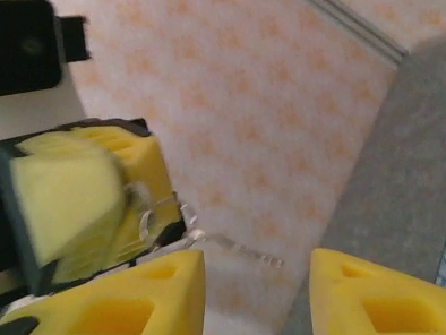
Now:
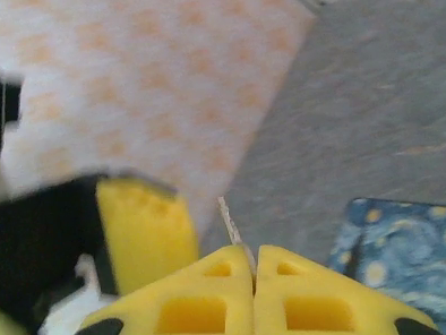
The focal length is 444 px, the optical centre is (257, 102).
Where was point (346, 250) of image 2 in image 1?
out of view
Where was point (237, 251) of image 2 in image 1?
on the gripper
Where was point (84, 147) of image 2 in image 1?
[187, 197]
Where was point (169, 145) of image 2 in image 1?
[263, 195]
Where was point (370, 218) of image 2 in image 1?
out of view
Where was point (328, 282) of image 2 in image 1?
on the gripper
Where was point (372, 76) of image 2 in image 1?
out of view
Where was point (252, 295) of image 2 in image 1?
on the gripper
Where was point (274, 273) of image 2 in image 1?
on the gripper
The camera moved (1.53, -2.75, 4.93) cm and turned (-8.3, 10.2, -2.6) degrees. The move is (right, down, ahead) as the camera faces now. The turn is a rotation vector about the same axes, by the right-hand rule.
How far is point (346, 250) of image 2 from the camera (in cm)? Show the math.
In image 1: out of view, so can't triangulate
Depth ≈ 41.5 cm
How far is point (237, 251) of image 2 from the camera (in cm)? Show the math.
In image 1: it moves with the camera, so can't triangulate
Depth ≈ 8.6 cm
